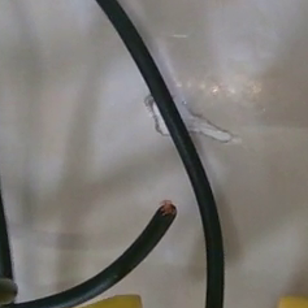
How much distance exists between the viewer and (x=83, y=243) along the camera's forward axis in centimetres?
10.4

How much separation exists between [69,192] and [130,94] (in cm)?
2.3

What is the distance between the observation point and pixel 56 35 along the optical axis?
9.9 cm

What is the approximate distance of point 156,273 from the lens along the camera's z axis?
10.0 centimetres

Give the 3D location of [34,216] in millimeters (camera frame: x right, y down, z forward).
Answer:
(-24, 12, 107)

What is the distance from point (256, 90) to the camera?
0.088 metres

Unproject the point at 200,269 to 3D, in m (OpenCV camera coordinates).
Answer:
(0.009, 0.022, 0.097)

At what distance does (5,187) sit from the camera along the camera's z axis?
0.354 ft

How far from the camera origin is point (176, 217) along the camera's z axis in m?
0.097

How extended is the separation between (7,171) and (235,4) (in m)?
0.056

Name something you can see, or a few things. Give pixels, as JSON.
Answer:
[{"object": "black cable strand", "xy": [208, 239]}]

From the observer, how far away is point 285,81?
8.7cm

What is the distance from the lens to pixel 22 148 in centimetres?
10.5
